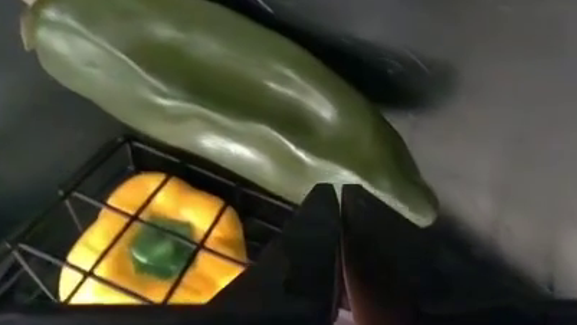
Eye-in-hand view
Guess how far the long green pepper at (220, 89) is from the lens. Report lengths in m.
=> About 0.128m from the camera.
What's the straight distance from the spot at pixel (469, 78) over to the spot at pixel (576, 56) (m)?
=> 0.027m or so.
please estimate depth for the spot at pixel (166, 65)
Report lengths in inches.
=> Roughly 4.9in.
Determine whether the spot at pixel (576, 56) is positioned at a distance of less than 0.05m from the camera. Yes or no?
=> No
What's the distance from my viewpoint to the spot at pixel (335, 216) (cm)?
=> It's 8.8cm away.
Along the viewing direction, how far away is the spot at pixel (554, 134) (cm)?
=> That's 13.5cm.
